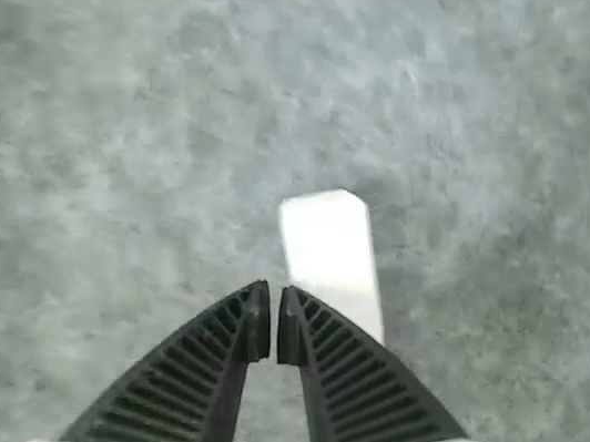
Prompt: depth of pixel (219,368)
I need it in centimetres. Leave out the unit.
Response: 10.1

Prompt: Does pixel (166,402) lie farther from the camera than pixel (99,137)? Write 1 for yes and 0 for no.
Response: 0

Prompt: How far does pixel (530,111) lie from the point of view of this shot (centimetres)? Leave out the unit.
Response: 15.4

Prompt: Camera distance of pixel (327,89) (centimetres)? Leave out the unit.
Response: 15.1

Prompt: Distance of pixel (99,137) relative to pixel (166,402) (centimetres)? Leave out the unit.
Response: 8.9

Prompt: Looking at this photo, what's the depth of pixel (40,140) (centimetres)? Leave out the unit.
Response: 14.8

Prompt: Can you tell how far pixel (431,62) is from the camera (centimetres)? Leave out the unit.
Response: 15.3

